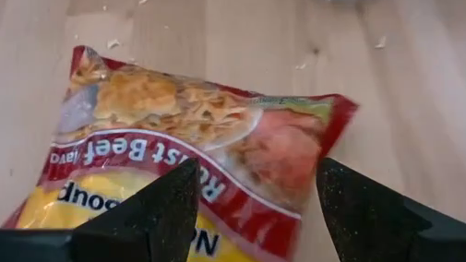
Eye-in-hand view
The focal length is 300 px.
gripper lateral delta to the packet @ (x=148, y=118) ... left: 47 mm
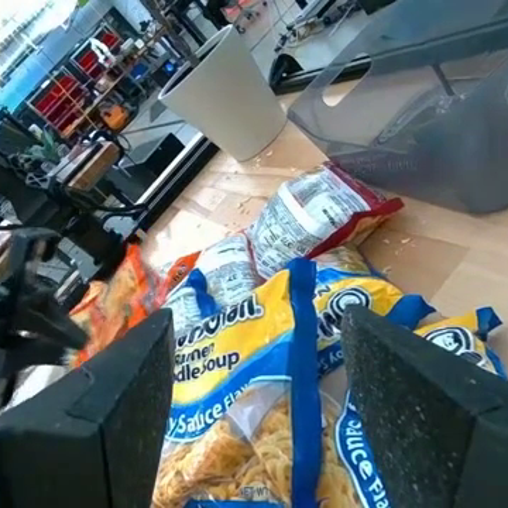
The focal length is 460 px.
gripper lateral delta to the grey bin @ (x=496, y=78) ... right: 135 mm
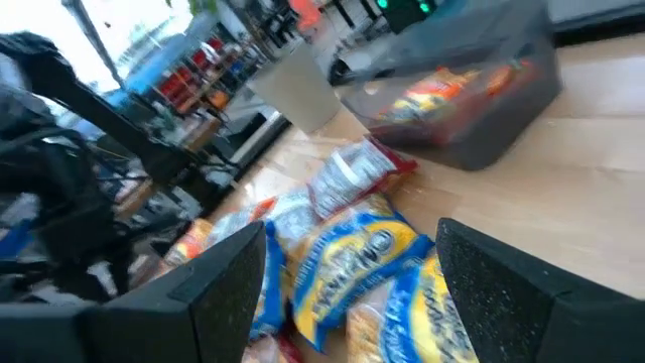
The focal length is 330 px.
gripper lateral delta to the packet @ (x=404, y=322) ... right: 37 mm
